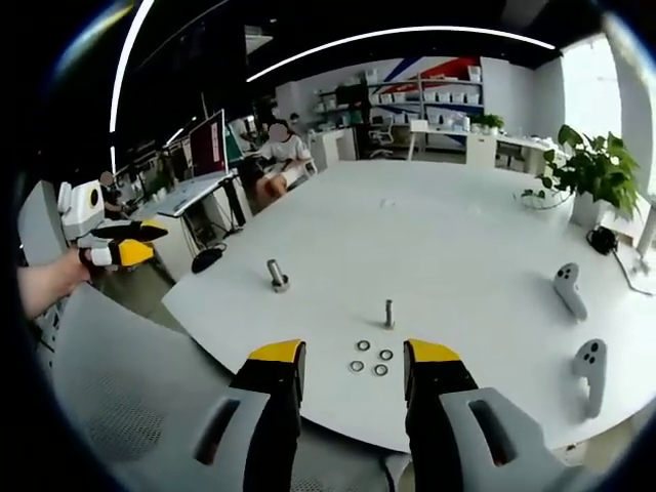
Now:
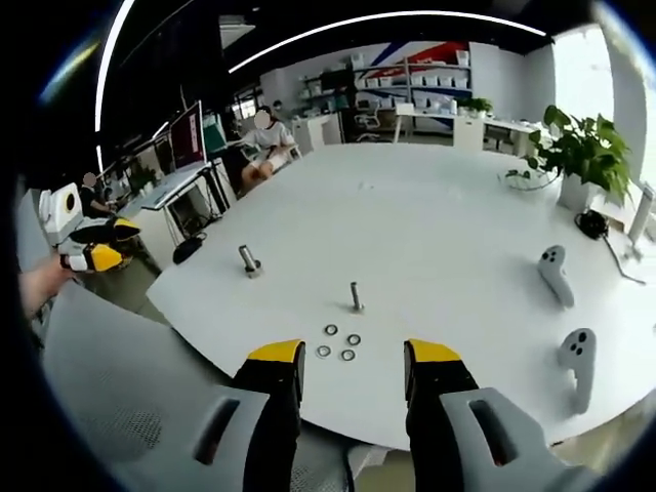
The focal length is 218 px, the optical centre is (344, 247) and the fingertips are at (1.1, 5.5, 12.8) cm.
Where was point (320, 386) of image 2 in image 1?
[352, 400]
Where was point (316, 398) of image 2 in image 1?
[348, 411]
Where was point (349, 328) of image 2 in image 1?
[381, 344]
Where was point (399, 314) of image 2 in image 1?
[428, 329]
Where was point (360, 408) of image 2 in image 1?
[392, 419]
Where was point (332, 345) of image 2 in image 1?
[365, 361]
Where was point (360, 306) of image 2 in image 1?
[392, 323]
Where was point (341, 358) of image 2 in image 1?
[374, 372]
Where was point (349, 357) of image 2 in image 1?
[382, 372]
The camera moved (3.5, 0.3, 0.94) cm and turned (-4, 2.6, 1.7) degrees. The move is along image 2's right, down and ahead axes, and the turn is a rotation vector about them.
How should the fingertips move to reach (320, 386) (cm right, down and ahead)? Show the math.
Match in image 1: (352, 400)
Lens distortion: too large to triangulate
Estimated depth ≈ 22.7 cm
Right of the camera ≈ -3.0 cm
Down from the camera ≈ 17.3 cm
From the fingertips = (right, down, depth) − fingertips = (-3.0, 17.3, 22.7) − (1.1, 5.5, 12.8) = (-4.1, 11.8, 9.9) cm
Between the fingers? no
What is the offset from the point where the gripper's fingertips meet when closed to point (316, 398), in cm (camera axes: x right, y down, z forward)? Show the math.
Match in image 1: (348, 411)
Lens distortion: too large to triangulate
Estimated depth ≈ 21.6 cm
Right of the camera ≈ -3.5 cm
Down from the camera ≈ 18.4 cm
From the fingertips = (right, down, depth) − fingertips = (-3.5, 18.4, 21.6) − (1.1, 5.5, 12.8) = (-4.6, 12.9, 8.8) cm
Between the fingers? no
